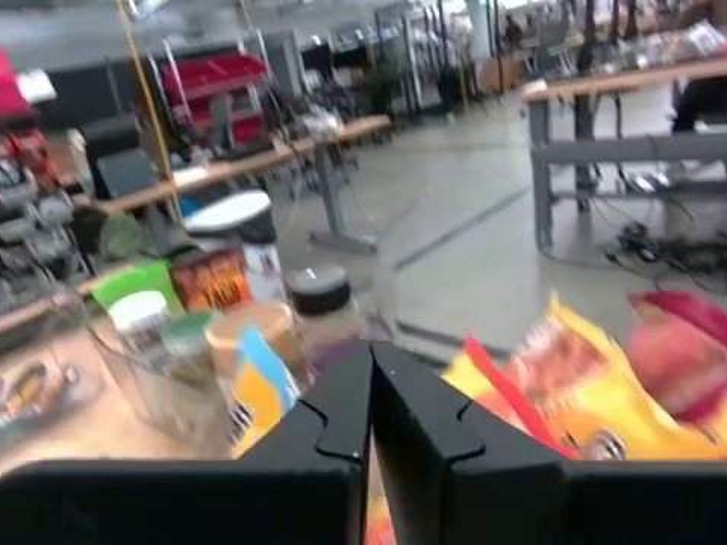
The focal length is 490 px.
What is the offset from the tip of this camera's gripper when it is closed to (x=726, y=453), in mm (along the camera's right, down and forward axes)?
(112, 37, 52)

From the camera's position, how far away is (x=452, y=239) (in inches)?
122.15

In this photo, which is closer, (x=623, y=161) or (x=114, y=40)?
(x=623, y=161)

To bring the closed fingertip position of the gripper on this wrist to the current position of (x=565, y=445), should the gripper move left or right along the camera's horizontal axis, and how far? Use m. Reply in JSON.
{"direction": "right", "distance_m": 0.075}

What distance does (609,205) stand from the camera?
3.021 m

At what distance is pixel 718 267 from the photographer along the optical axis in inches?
84.89

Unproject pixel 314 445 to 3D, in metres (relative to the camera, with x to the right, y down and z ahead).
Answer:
(-0.006, 0.021, 0.060)

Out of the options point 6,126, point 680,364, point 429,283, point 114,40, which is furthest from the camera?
point 114,40

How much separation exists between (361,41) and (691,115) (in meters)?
3.701

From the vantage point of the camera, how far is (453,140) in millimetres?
5387

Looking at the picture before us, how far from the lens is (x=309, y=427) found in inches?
2.57

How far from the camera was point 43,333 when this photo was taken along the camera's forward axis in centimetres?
64.4

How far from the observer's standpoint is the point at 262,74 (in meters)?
4.927

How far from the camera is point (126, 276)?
0.697 m

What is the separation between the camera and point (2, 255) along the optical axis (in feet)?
6.394

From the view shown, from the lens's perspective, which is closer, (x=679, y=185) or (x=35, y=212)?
(x=35, y=212)

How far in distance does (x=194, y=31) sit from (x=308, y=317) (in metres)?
5.206

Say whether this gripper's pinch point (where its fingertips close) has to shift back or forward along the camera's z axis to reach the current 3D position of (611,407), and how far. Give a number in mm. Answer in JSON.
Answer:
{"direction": "forward", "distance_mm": 83}

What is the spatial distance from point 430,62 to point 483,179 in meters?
1.937

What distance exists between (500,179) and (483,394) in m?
4.053

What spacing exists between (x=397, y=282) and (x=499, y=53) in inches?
151.88

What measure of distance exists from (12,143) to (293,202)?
2.592 metres

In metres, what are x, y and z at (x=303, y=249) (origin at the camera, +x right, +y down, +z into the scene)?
(-0.428, -0.165, 3.433)

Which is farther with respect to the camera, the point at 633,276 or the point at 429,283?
the point at 429,283

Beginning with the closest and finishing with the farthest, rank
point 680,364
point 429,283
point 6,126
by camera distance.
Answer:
point 680,364, point 6,126, point 429,283

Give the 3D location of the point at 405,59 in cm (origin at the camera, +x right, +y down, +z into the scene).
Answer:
(43.2, -227.4, 530.3)

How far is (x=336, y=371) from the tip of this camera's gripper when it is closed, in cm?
2.4
